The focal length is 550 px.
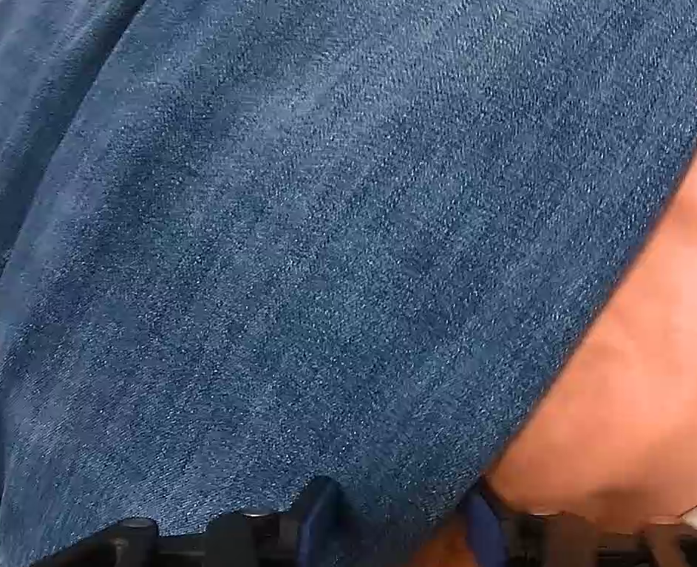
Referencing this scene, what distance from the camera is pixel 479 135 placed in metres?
0.123

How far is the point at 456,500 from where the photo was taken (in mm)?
119

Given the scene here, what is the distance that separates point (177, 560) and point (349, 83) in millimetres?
118

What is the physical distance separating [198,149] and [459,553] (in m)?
0.135

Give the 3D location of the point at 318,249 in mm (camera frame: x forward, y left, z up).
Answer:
(138, 7, 9)

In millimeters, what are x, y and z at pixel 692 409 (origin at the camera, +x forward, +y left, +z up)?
(98, -72, -25)

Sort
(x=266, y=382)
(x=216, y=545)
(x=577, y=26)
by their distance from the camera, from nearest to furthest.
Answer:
1. (x=216, y=545)
2. (x=577, y=26)
3. (x=266, y=382)

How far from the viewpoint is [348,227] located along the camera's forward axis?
13.4cm

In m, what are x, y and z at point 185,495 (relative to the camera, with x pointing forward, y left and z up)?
(0.150, 0.050, -0.061)

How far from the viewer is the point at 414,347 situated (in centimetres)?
12.6

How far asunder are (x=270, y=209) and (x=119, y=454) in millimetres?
92

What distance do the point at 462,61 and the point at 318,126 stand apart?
0.132ft

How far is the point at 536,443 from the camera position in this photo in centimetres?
11.4

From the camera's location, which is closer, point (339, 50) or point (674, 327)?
point (674, 327)

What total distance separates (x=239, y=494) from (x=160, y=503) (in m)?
0.031

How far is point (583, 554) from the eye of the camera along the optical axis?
0.076 metres

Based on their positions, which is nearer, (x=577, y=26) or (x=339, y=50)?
(x=577, y=26)

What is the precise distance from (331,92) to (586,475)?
114mm

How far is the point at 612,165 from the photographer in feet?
0.363

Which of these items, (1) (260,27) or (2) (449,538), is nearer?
(2) (449,538)

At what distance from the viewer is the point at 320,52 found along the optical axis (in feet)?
0.478

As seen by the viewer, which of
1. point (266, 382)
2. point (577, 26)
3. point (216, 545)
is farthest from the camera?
point (266, 382)

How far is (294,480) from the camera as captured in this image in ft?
0.446
